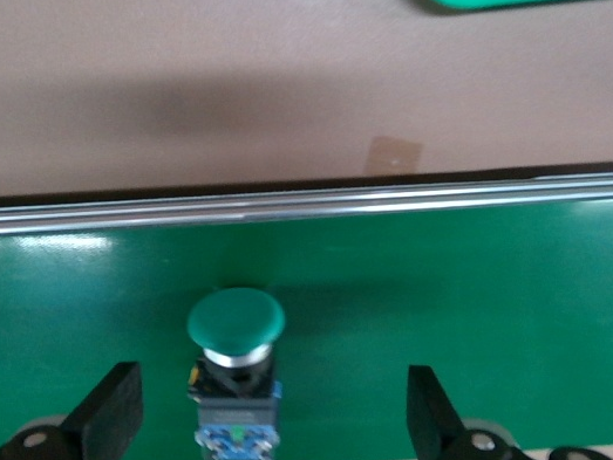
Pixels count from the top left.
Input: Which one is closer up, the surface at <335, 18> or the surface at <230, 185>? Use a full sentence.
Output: When the surface at <335, 18> and the surface at <230, 185> are compared by distance to the camera, the closer is the surface at <335, 18>.
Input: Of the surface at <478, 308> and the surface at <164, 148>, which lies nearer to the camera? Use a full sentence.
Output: From the camera's viewpoint, the closer of the surface at <478, 308> and the surface at <164, 148> is the surface at <478, 308>.
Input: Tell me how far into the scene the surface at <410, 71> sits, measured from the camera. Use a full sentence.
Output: Looking through the camera, the surface at <410, 71> is about 0.234m away.
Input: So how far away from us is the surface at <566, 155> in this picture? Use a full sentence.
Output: The camera depth at the surface at <566, 155> is 0.257m.
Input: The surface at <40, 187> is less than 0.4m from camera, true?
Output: Yep
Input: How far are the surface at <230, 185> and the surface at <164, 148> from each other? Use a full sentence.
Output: The distance from the surface at <230, 185> to the surface at <164, 148> is 0.041m.
